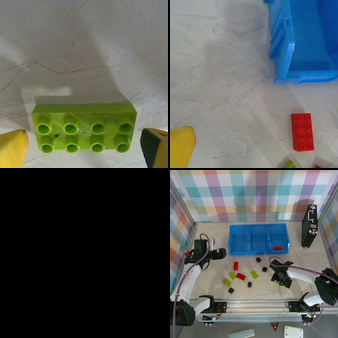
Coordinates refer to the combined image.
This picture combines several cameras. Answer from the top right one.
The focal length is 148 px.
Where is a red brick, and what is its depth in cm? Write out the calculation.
Pixel: (301, 132)
Edges: (301, 113), (303, 151)
Apparent size = sqrt((303 - 301)^2 + (151 - 113)^2) = 38 px
Actual size: about 6.4 cm
Depth = focal length * actual size / apparent size = 148 * 6.4 / 38 = 24.9 cm
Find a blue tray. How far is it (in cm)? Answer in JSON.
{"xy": [311, 77], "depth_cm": 25.2}
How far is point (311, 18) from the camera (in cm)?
35.2
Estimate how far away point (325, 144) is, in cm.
28.0
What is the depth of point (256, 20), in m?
0.320
